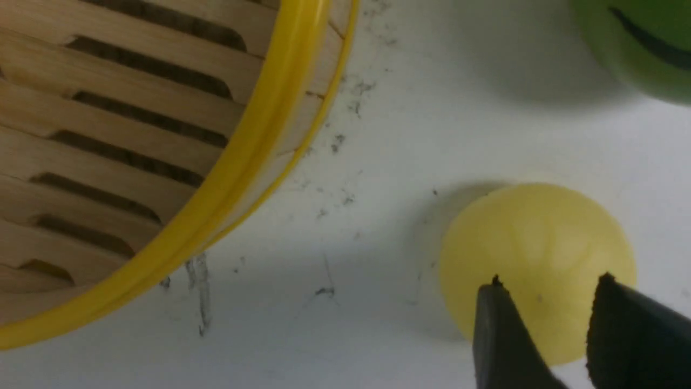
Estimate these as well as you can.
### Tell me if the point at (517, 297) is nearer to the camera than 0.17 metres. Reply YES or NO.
YES

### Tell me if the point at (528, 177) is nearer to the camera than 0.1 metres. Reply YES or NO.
NO

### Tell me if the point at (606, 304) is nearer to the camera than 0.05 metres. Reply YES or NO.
NO

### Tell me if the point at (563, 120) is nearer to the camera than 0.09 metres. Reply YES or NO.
NO

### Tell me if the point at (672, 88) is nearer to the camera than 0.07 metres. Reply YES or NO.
NO

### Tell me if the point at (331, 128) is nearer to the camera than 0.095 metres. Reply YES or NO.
NO

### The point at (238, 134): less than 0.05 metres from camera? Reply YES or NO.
NO

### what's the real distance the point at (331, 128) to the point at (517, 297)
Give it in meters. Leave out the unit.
0.080

